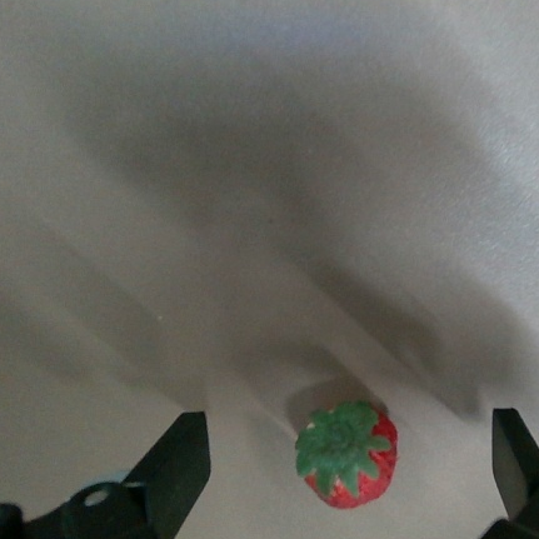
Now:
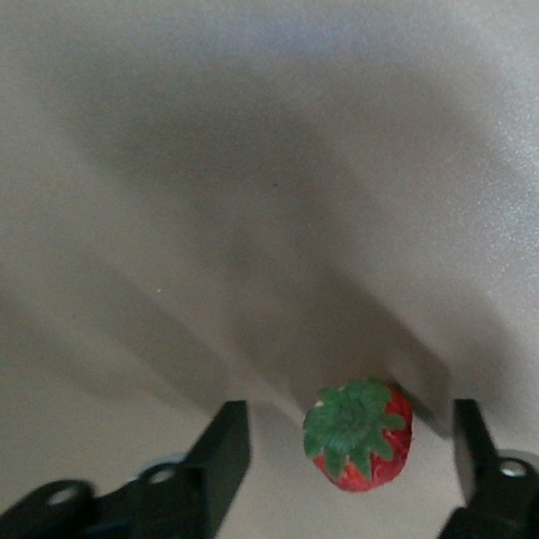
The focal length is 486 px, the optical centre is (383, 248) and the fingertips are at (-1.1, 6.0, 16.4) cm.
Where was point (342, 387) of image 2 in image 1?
[332, 409]
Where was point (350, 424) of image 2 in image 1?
[339, 445]
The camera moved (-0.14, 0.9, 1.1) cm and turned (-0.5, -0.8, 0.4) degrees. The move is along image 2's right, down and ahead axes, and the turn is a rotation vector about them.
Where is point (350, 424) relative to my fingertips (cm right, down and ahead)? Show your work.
Match in image 1: (339, 445)
Lens distortion: small
With the camera's turn undone = (339, 445) rotated by (0.5, 0.8, -0.4) degrees = (347, 440)
Parallax in y = 440 − 424 = 16 px
Pixels from centre = 440 − 248 = 192 px
Depth = (focal length × move down − pixels from centre × move ahead) / parallax = (486 × 0.9 − 192 × 1.1) / 16 = (437.4 − 211.2) / 16 = 226.2 / 16 = 14.1 cm
Right of the camera = (x − centre x) × depth / focal length = (350 − 383) × 14.1 / 486 = -1.0 cm
Down from the camera = (y − centre y) × depth / focal length = (424 − 248) × 14.1 / 486 = 5.1 cm
Offset = (right, down, depth) − fingertips = (-1.0, 5.1, 14.1) − (-1.1, 6.0, 16.4) = (0.1, -0.9, -2.3) cm
Would the fingertips close on that exact spot? maybe
